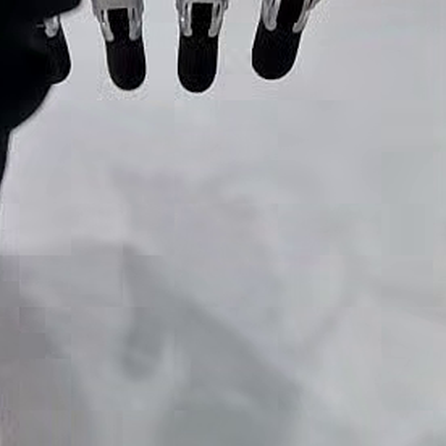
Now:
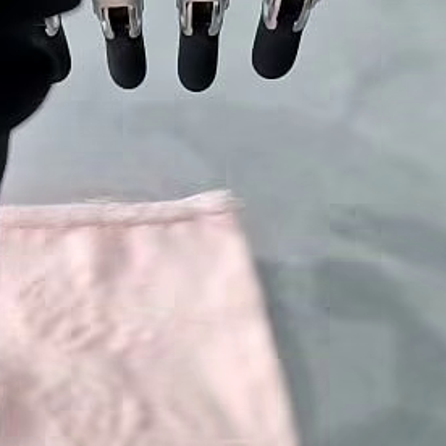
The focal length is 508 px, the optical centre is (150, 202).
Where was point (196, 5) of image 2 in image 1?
on the gripper
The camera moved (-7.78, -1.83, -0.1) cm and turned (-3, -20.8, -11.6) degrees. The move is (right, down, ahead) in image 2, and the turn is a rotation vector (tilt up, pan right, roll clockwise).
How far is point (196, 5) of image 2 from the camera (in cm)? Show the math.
Same point in image 1: it moves with the camera, so can't triangulate
Depth ≈ 14.2 cm
